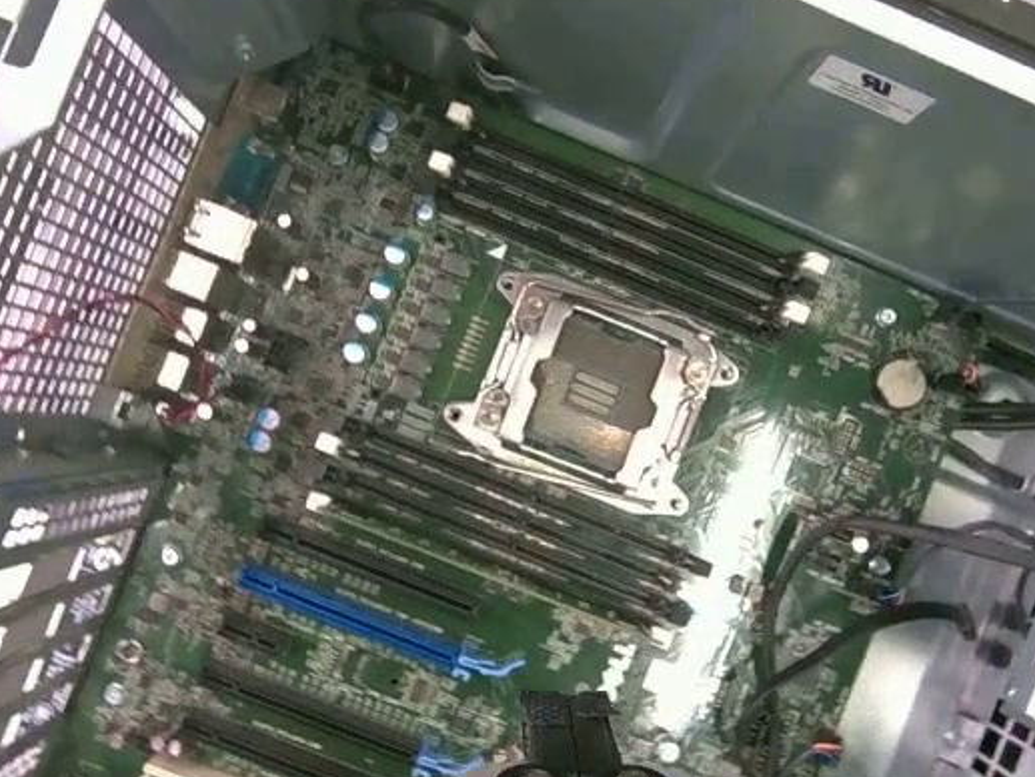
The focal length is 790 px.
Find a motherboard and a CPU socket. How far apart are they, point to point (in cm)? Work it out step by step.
Motherboard: pixel (523, 399), depth ≈ 30.8 cm
CPU socket: pixel (595, 387), depth ≈ 31.4 cm
Gap across the image ≈ 2.9 cm
Depth gap = 31.4 − 30.8 = 0.6 cm
Total distance = √(gap across the image² + depth gap²) = √(2.9² + 0.6²) = 3.0 cm
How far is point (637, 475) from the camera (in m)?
0.313
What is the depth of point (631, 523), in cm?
31.6
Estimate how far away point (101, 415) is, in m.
0.281
